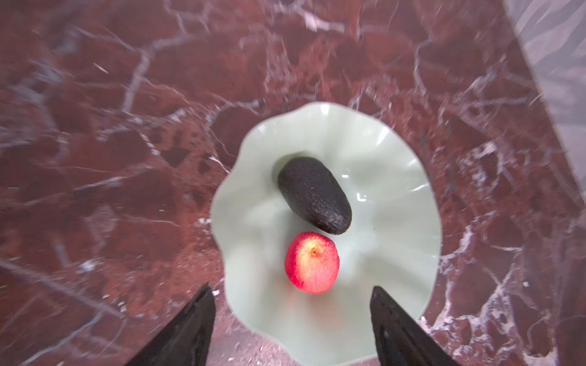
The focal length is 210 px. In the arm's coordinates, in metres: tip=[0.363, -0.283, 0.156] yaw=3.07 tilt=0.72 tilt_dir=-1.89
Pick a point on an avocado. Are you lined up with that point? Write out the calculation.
Avocado: pixel (314, 194)
Going straight down, the gripper lands at: (265, 264)
Error right in the image ≈ 0.045 m
Error up in the image ≈ 0.062 m
Image right, in the arm's axes = (cos(yaw), sin(yaw)) = (cos(3.07), sin(3.07)) = (-0.997, 0.072)
Image up, in the arm's axes = (-sin(yaw), cos(yaw)) = (-0.072, -0.997)
Move = error right × image right + error up × image up = 0.045 × (-0.997, 0.072) + 0.062 × (-0.072, -0.997) = (-0.049, -0.059) m
Target = tip + move = (0.363, -0.283) + (-0.049, -0.059) = (0.314, -0.342) m
Length of the move = √((-0.049)² + (-0.059)²) = 0.077 m
Lined up (within 0.02 m)? 0.077 ≥ 0.02, so no
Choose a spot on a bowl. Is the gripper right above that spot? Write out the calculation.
Bowl: pixel (380, 222)
Going straight down, the gripper lands at: (265, 264)
Error right in the image ≈ 0.140 m
Error up in the image ≈ 0.040 m
Image right, in the arm's axes = (cos(yaw), sin(yaw)) = (cos(3.07), sin(3.07)) = (-0.997, 0.072)
Image up, in the arm's axes = (-sin(yaw), cos(yaw)) = (-0.072, -0.997)
Move = error right × image right + error up × image up = 0.140 × (-0.997, 0.072) + 0.040 × (-0.072, -0.997) = (-0.142, -0.030) m
Target = tip + move = (0.363, -0.283) + (-0.142, -0.030) = (0.221, -0.313) m
Length of the move = √((-0.142)² + (-0.030)²) = 0.145 m
Lined up (within 0.02 m)? 0.145 ≥ 0.02, so no
